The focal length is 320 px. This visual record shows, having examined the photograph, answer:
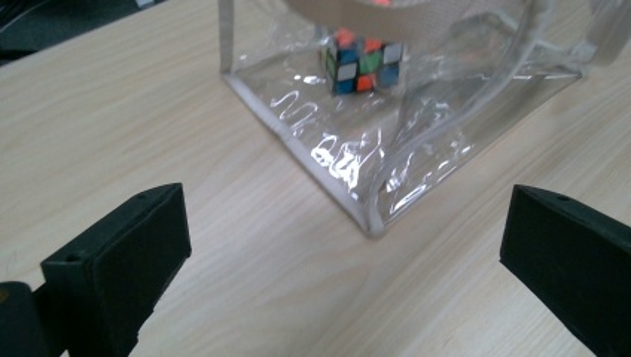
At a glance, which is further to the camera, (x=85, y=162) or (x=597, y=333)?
(x=85, y=162)

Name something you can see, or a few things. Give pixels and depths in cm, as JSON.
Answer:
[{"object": "cube", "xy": [362, 66], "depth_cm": 25.8}]

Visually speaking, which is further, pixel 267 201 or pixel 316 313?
pixel 267 201

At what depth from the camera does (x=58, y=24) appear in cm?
136.9

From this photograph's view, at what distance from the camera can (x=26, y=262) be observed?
0.699 ft

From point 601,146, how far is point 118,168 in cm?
37.2

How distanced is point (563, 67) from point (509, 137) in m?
0.104

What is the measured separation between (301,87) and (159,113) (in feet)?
0.406

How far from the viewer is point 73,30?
1346 millimetres

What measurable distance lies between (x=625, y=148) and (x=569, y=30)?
14.3cm

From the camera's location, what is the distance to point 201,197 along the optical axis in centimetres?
23.4

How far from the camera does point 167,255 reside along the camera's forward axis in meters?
0.079

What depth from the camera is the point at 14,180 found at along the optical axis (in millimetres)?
246

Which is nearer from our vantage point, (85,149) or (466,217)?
(466,217)

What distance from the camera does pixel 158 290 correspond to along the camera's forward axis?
0.075 m

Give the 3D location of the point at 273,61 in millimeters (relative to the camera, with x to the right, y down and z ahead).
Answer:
(-40, -109, 301)

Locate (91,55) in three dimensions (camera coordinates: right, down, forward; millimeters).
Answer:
(-223, -123, 319)

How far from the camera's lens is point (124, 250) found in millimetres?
63
